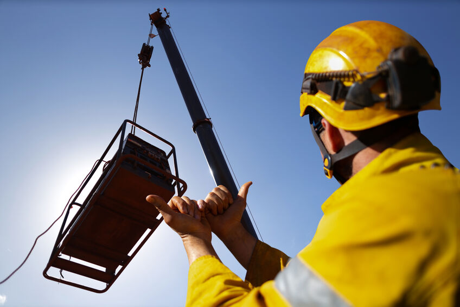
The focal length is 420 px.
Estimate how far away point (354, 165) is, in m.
1.964
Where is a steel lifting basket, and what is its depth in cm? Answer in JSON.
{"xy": [115, 212], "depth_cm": 404.4}
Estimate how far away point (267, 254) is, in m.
2.656
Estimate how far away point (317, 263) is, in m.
1.515
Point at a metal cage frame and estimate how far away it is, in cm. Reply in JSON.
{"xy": [91, 201], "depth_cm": 391.9}
